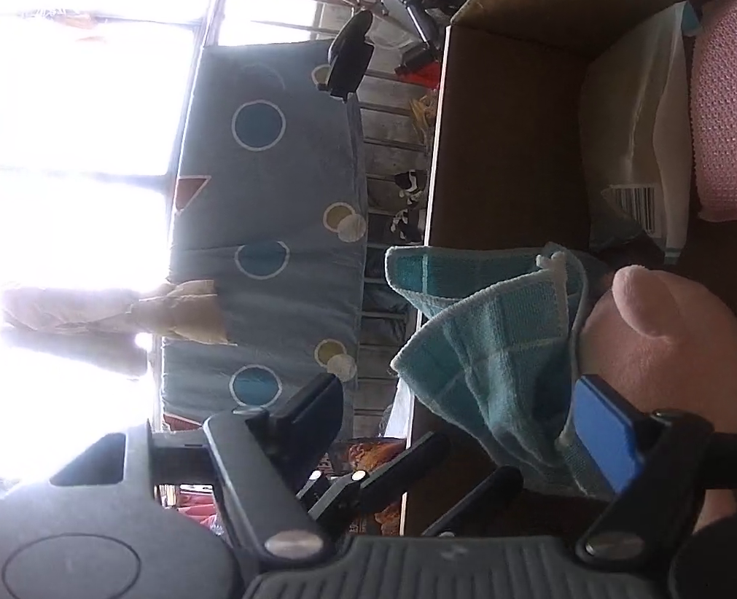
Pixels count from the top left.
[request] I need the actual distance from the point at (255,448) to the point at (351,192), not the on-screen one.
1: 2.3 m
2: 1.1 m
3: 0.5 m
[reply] 1
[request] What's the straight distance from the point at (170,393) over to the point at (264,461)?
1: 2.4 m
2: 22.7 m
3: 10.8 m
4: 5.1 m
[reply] 1
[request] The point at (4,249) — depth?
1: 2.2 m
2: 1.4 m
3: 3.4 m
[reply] 1
